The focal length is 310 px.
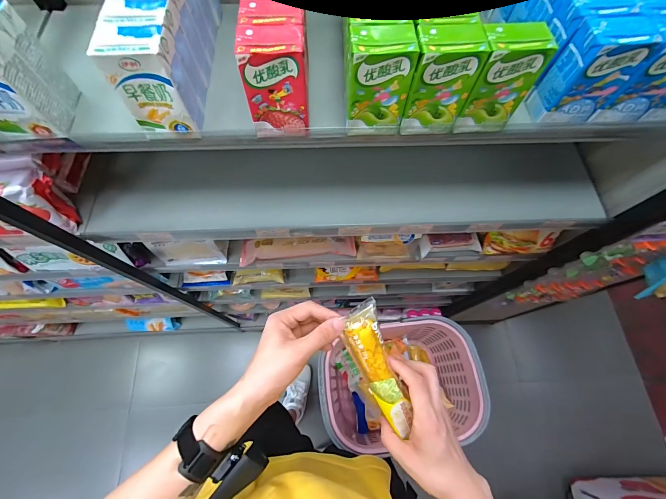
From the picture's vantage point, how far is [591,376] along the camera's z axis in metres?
1.55

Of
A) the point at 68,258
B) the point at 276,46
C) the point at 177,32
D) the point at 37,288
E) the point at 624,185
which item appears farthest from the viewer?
the point at 37,288

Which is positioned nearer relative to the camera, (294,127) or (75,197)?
(294,127)

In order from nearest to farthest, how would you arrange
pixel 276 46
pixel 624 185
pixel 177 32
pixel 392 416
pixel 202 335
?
pixel 276 46
pixel 177 32
pixel 392 416
pixel 624 185
pixel 202 335

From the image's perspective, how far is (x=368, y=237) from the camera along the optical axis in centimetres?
61.9

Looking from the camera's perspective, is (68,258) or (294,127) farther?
(68,258)

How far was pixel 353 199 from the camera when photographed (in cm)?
75.1

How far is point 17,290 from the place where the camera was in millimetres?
823

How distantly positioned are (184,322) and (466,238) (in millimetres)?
1441

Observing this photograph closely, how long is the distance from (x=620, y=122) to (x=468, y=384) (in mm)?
710

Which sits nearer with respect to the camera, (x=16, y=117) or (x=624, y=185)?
(x=16, y=117)

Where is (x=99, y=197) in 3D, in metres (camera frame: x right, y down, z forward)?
(-0.419, -0.093, 0.555)

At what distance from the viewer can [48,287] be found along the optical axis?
832 millimetres

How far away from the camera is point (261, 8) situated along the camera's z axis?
31.4 cm

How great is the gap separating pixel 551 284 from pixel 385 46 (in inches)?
28.86

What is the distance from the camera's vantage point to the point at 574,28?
0.33 meters

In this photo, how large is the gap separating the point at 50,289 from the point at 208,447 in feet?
2.70

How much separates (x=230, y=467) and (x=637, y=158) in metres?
0.76

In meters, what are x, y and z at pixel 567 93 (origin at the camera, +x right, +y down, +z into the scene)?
(0.266, -0.177, 0.350)

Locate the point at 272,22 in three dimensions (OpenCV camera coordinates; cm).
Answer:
(-6.0, -22.6, 30.7)

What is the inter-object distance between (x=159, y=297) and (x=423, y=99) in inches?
37.94

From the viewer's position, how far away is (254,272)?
2.722ft

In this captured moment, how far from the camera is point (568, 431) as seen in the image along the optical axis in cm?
153.0
